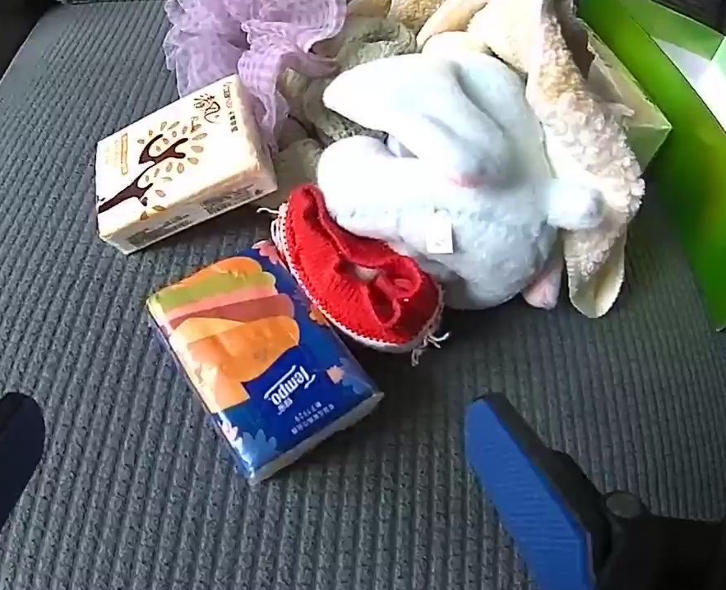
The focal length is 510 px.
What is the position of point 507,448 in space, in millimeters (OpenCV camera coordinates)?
(29, 30, 94)

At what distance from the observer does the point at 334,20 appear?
0.560 ft

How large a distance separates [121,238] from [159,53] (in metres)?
0.161

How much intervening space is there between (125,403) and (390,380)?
0.093m

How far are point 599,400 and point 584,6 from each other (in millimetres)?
315

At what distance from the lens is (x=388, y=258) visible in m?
0.166

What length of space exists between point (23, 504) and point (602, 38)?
0.443m

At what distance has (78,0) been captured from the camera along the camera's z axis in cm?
30.1

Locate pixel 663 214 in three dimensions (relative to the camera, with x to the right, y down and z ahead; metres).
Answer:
(0.184, -0.042, 0.262)

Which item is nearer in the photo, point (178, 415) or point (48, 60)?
point (178, 415)

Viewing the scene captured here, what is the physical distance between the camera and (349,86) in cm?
14.9

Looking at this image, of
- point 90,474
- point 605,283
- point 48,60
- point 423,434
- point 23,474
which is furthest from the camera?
point 48,60

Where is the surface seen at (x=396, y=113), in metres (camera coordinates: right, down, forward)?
(0.011, -0.051, 0.139)

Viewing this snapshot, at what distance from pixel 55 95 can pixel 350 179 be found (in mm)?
206

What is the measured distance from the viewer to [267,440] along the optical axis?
0.146 metres

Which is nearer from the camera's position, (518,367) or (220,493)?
(220,493)

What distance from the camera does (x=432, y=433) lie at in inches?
6.72

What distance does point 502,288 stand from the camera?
6.91 inches

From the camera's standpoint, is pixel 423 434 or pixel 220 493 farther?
pixel 423 434

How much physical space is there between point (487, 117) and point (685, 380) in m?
0.163

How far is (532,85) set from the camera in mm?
136

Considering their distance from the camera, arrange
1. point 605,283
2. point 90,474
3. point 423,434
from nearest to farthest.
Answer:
1. point 90,474
2. point 423,434
3. point 605,283

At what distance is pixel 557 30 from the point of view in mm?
124
